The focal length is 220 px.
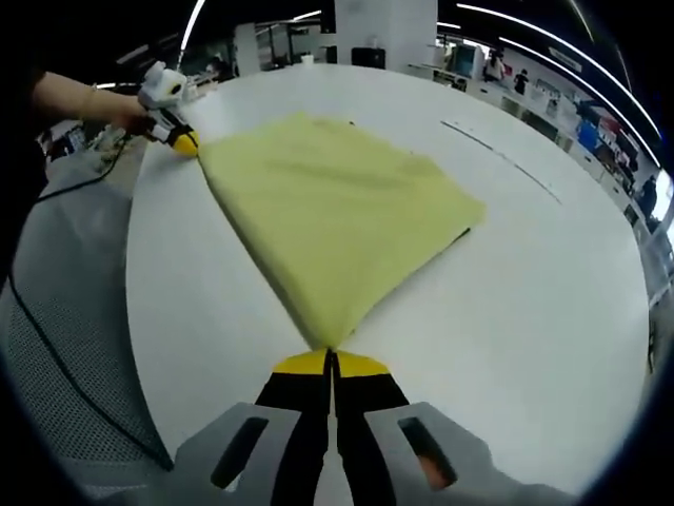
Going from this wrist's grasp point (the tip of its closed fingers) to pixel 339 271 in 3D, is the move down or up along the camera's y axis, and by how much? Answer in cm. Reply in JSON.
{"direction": "up", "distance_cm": 4.3}

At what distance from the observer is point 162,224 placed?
8.21 inches

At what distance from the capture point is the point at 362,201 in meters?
0.19

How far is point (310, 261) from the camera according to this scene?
160 mm

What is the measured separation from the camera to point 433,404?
0.332 ft

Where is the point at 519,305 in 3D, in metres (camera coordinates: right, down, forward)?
(0.154, 0.042, 0.132)

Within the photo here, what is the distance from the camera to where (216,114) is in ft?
1.59

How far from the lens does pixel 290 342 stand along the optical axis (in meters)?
0.13

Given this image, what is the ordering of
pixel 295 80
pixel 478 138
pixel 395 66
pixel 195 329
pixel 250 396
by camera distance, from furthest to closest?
pixel 395 66 > pixel 295 80 > pixel 478 138 > pixel 195 329 > pixel 250 396

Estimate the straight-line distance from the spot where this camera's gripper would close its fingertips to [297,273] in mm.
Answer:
62

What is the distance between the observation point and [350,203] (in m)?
0.19

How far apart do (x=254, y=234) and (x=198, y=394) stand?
0.14 m

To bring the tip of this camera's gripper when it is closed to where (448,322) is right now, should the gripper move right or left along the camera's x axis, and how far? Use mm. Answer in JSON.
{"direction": "right", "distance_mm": 67}

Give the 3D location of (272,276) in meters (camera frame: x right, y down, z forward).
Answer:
(-0.045, 0.017, 0.161)

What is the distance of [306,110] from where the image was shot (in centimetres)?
40.2

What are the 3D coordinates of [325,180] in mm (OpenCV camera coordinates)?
(-7, -74, 217)

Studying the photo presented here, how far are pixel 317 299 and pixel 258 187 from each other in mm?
145

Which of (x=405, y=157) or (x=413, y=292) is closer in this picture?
(x=413, y=292)

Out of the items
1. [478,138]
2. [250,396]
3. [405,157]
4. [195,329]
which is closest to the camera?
[250,396]

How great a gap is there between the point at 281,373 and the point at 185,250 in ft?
0.54

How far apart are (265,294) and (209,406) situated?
0.09 meters

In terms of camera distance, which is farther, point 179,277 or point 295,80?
point 295,80

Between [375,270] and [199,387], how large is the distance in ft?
0.48

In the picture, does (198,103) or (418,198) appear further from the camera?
(198,103)

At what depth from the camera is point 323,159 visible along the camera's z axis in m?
0.24

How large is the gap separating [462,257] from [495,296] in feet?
0.14

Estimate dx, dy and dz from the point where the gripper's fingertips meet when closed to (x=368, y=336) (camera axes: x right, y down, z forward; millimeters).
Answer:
(11, -4, 4)
